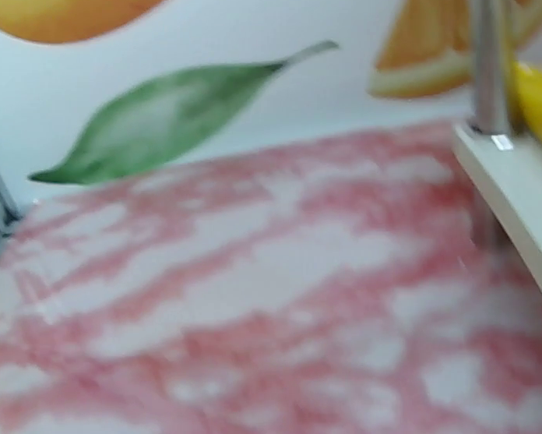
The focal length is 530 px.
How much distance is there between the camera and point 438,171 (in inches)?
13.86

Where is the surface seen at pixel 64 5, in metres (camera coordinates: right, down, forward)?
(-0.174, -0.190, 0.405)

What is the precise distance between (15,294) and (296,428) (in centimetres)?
23.5

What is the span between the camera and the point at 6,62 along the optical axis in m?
0.431

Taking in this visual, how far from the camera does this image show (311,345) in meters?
0.243

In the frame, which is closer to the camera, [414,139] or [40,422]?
[40,422]

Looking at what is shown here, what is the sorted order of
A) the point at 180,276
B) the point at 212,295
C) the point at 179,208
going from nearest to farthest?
the point at 212,295 → the point at 180,276 → the point at 179,208

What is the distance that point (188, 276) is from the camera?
1.019 feet

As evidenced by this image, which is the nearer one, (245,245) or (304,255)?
(304,255)

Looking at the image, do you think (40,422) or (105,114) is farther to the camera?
(105,114)

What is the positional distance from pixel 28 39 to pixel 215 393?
0.365 metres

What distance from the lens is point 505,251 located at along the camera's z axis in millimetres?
268

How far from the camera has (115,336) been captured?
277mm

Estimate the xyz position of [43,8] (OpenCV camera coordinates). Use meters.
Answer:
(-0.194, -0.191, 0.406)

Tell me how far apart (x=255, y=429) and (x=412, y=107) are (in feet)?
1.082

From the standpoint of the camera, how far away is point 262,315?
0.879 feet

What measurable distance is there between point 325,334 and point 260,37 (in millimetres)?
277

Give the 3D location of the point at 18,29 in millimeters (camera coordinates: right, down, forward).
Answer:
(-223, -177, 414)

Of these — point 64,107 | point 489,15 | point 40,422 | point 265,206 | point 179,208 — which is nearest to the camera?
point 489,15

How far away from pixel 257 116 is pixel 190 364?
267 millimetres

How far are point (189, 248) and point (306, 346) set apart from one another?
0.404 ft

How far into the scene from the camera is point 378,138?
0.412 m

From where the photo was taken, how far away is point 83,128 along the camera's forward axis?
469 mm
